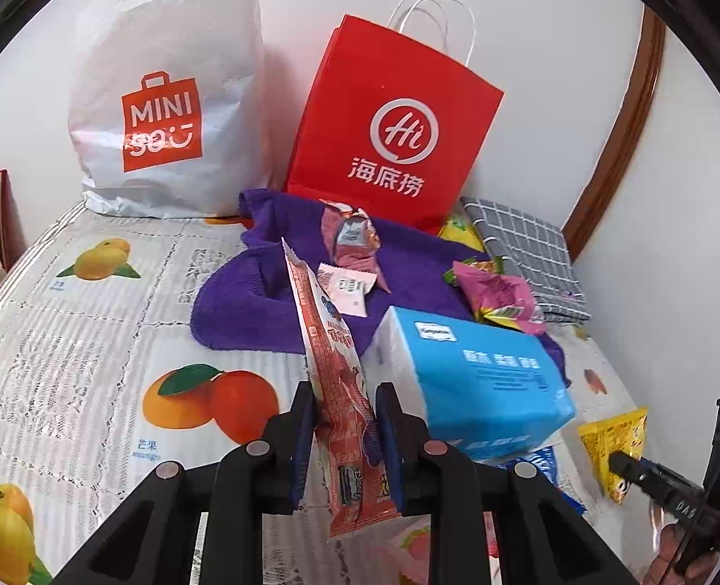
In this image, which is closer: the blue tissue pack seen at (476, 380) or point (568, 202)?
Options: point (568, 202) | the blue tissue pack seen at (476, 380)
the blue tissue pack seen at (476, 380)
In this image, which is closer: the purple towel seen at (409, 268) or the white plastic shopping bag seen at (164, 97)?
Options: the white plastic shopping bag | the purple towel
the white plastic shopping bag
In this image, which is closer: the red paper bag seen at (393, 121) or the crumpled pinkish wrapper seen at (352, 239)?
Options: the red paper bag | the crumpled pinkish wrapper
the crumpled pinkish wrapper
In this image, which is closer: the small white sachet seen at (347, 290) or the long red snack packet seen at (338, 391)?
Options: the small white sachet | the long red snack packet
the long red snack packet
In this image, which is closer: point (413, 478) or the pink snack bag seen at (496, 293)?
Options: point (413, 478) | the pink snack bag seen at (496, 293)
point (413, 478)
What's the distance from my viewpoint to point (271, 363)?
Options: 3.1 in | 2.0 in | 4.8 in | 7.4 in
7.4 in
